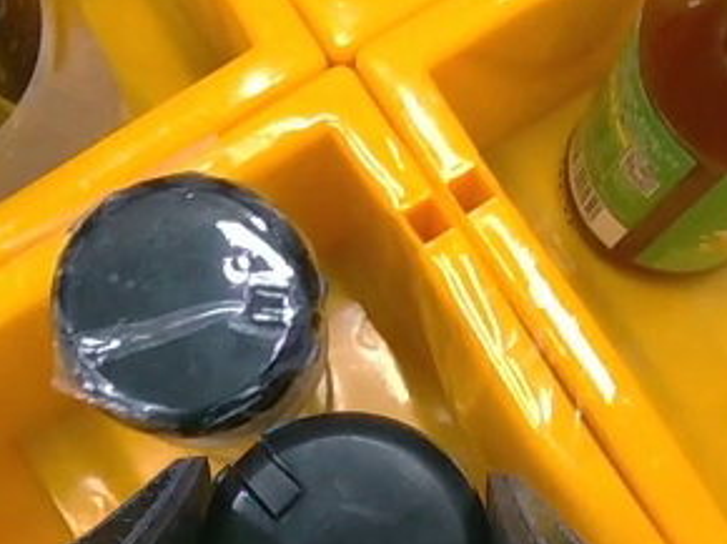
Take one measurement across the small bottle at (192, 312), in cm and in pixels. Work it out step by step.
Physical size ≈ 4.0 cm
Endpoints: (53, 312), (322, 312)
Size in the image = 322 - 53 = 269 px
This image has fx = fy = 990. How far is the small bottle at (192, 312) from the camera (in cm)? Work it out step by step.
Depth = focal length × physical size / size in the image = 990 × 4.0 / 269 = 14.7 cm
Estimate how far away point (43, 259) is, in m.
0.177
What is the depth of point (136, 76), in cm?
26.2
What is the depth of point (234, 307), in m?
0.146
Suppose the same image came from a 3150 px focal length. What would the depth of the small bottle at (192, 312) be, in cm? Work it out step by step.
Depth = focal length × physical size / size in the image = 3150 × 4.0 / 269 = 46.8 cm
